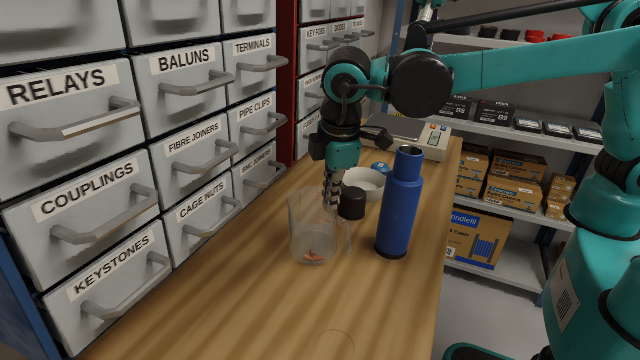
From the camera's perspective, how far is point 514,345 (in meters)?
1.608

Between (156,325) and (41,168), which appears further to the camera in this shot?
(156,325)

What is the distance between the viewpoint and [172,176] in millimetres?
404

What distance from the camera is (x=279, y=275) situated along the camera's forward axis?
710mm

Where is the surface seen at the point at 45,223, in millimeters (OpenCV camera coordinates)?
(-224, 36, 281)

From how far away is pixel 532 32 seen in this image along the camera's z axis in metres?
1.415

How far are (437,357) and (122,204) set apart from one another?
5.193ft

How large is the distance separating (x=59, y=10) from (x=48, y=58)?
0.036m

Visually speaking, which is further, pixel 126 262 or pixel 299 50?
pixel 299 50

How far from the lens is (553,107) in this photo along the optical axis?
1.763m

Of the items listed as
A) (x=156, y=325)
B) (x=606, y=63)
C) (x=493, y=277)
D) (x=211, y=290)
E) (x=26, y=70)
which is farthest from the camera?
(x=493, y=277)

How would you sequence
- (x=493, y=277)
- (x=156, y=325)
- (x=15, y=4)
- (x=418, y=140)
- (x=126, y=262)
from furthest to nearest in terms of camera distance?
(x=493, y=277)
(x=418, y=140)
(x=156, y=325)
(x=126, y=262)
(x=15, y=4)

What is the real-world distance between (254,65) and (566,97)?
1.847 metres

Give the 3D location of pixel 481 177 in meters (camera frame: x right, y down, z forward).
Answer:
(0.781, -0.012, 1.667)

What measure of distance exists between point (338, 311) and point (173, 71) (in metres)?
0.491

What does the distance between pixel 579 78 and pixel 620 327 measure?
1.486m

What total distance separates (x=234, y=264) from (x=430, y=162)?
80.0 cm

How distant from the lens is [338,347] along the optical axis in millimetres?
576

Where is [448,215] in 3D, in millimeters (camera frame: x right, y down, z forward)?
(351, 97, 942)

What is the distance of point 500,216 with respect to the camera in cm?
173.5

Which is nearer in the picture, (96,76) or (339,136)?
(96,76)

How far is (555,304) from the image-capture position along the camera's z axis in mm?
866

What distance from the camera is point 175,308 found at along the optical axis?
624mm
